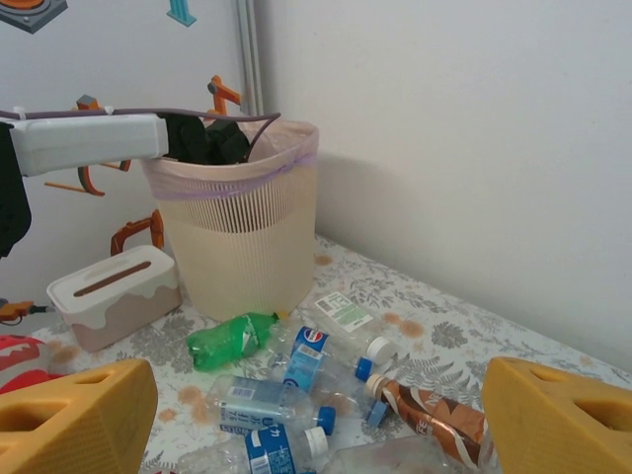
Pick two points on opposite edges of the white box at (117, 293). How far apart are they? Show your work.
True size ≈ 14.3 cm
Edges: (103, 260), (134, 331)
Size in the image = √((134 − 103)² + (331 − 260)²) = 77 px
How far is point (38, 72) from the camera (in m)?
0.63
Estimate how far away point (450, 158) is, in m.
0.69
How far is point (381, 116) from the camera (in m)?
0.76
